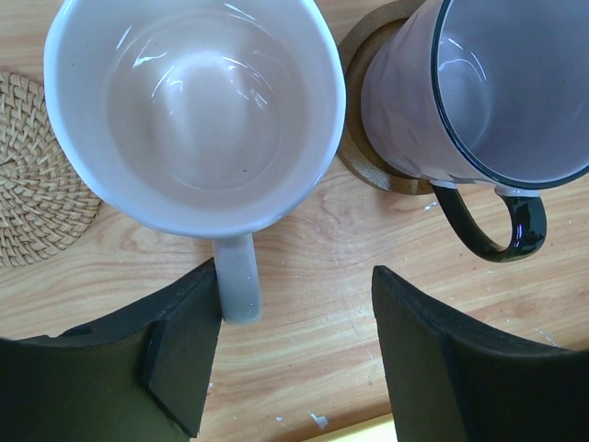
Prompt: Which side edge of the frame is the bare tan woven coaster at (x=48, y=207) farthest from: right or left?
(A) right
(B) left
Response: A

Prompt: If a plan requires the cup at (x=195, y=110) to be right of the gripper in the camera view, is that requirement met?
(A) yes
(B) no
Response: B

Prompt: Do you disagree or agree: the gripper isn't to the right of the cup at (x=195, y=110) in the wrist camera image.
(A) agree
(B) disagree
Response: B

Prompt: Facing the same way as the lens, would the bare tan woven coaster at (x=48, y=207) be off to your right or left?
(A) right
(B) left
Response: B

